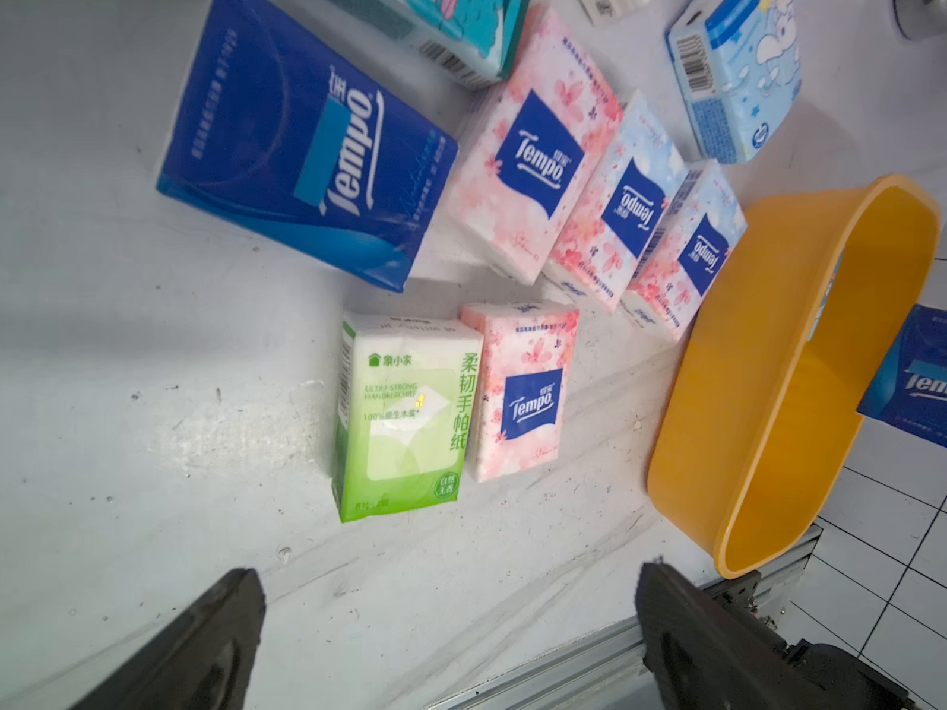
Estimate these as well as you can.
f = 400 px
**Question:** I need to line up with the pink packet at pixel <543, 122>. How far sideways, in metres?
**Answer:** 0.038 right

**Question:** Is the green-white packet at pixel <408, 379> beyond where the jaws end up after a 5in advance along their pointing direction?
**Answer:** no

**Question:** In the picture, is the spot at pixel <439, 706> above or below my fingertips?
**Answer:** below

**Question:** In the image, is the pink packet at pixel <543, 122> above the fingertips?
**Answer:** yes

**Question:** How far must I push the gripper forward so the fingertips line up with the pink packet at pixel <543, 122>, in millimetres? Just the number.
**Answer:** 93

